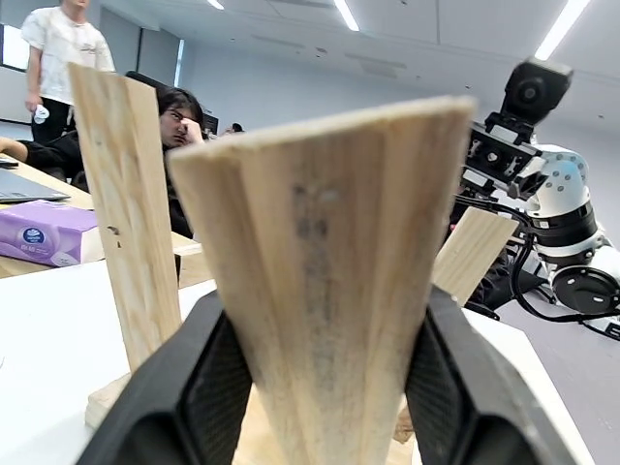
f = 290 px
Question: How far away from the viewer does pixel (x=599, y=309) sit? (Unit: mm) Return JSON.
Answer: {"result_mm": 335}

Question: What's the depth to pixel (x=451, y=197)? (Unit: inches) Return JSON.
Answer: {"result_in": 2.2}

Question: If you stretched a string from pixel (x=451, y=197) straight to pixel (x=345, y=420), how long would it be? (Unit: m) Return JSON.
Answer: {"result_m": 0.063}

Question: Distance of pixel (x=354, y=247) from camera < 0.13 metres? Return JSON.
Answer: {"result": true}

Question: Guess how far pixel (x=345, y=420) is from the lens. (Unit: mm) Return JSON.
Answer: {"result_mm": 79}

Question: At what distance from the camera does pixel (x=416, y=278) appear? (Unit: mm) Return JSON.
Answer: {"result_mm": 61}

